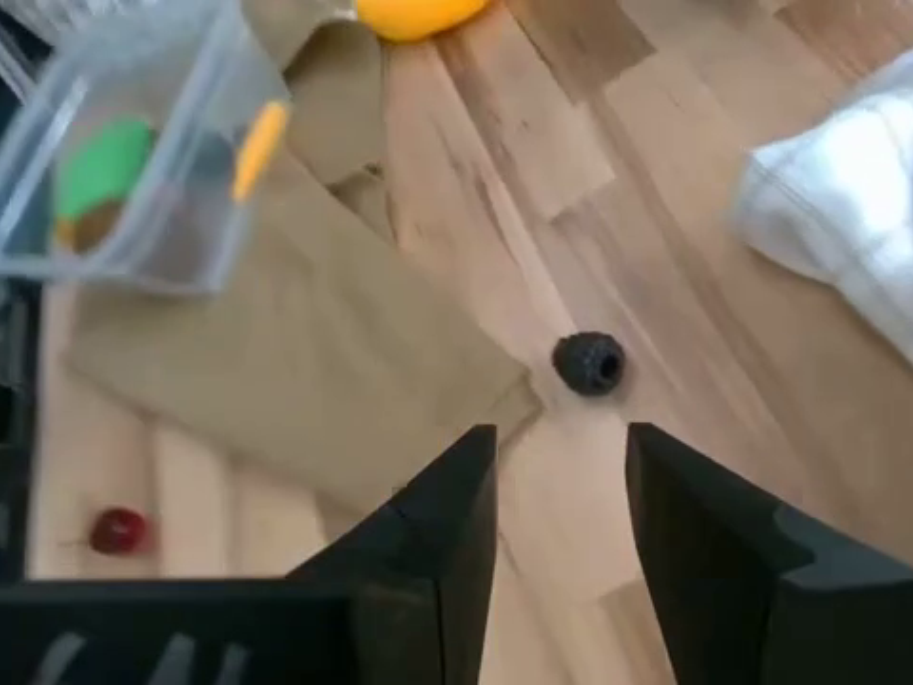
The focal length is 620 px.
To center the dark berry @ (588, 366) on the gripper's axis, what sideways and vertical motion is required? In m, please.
0.016 m to the right and 0.025 m down
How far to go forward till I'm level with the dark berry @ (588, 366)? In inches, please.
3.9 in
